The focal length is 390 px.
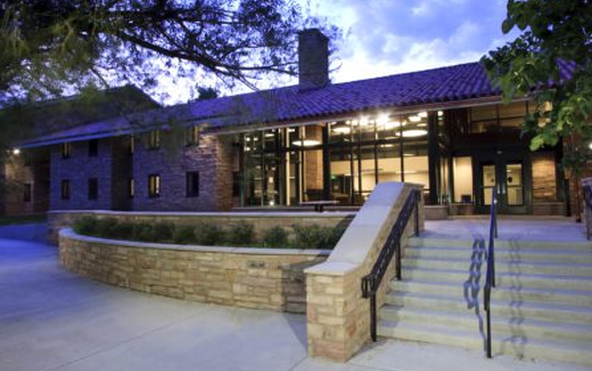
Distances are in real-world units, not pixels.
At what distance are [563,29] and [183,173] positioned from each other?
16569mm

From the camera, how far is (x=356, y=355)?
4710 mm

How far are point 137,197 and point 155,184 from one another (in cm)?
115

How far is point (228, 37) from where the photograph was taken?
6723 millimetres

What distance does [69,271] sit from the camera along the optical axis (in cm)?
1141

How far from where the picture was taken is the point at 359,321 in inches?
195

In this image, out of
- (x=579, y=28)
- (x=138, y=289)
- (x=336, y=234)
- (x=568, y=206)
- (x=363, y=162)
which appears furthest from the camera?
(x=363, y=162)

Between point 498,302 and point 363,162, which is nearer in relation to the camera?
point 498,302

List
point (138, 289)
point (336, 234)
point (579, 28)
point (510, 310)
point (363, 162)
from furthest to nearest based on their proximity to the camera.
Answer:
point (363, 162)
point (138, 289)
point (336, 234)
point (510, 310)
point (579, 28)

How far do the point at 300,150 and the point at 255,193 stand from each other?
264 centimetres

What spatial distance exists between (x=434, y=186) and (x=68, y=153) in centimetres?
2083

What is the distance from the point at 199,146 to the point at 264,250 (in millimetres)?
11337

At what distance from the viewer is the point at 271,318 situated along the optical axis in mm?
6340

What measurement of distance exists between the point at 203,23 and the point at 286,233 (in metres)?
4.15

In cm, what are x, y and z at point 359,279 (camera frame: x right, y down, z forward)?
(82, 121, 503)

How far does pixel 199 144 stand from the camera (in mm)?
17254

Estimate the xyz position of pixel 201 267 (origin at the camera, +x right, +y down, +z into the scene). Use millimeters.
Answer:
(-1771, 1550, 7585)

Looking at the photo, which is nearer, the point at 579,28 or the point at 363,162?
the point at 579,28

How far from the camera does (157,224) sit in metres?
9.98

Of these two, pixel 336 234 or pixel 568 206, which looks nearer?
pixel 336 234

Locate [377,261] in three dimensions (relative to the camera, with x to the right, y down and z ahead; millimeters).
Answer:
(1129, 1039, 5356)

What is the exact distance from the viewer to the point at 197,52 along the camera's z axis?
6647mm

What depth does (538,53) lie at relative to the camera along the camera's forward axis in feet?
9.55
